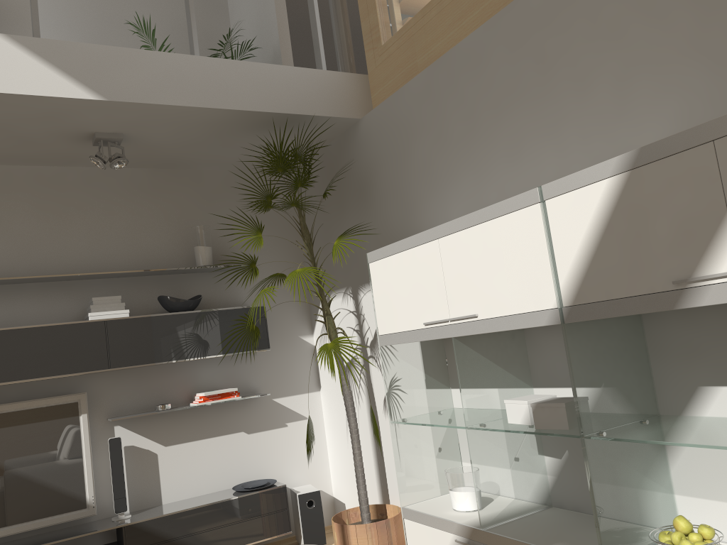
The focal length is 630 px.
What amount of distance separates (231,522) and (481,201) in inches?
99.8

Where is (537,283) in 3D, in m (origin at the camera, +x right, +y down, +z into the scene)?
(0.61, 0.04, 2.20)

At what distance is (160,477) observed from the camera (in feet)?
13.3

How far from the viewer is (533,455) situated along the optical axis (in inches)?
108

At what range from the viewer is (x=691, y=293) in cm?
171

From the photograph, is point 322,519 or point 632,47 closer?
point 632,47

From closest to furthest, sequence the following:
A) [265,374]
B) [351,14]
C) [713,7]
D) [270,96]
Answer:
1. [713,7]
2. [270,96]
3. [265,374]
4. [351,14]

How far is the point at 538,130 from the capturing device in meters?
2.68

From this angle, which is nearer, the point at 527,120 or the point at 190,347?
the point at 527,120

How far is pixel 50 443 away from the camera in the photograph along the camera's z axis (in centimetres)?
371

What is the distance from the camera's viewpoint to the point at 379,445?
157 inches

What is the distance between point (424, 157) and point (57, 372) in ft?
7.91

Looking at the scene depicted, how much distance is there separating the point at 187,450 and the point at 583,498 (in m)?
2.62

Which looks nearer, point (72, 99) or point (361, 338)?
point (72, 99)

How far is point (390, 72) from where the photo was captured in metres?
3.82

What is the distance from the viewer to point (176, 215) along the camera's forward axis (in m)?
4.39

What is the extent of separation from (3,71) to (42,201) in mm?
1167

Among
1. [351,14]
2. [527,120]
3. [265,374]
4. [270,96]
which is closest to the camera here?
[527,120]

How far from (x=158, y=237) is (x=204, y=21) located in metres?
2.68

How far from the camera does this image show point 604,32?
2.37 meters

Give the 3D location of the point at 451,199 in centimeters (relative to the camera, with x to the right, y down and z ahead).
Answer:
(45, -37, 322)

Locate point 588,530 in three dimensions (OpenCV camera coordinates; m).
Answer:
(0.85, 0.97, 2.37)

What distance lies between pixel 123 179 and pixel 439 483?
2837 mm
